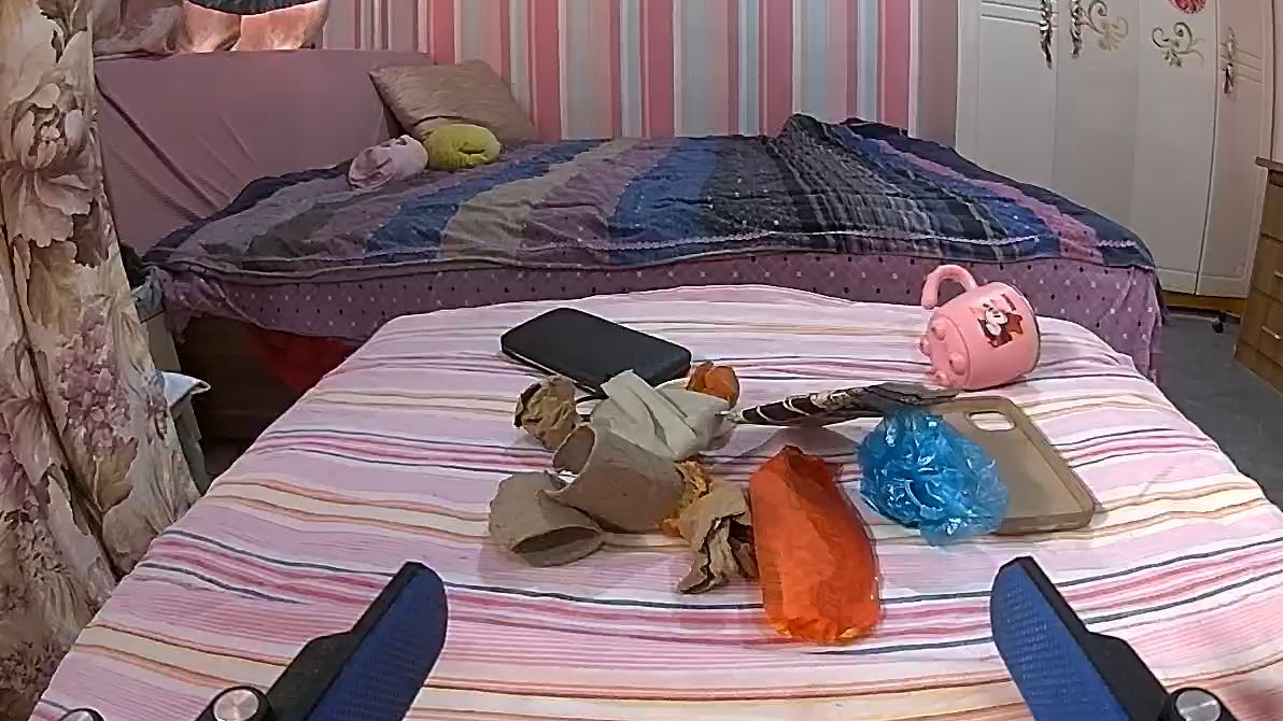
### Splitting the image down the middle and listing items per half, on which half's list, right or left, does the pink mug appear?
right

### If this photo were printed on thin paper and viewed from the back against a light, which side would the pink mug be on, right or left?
left

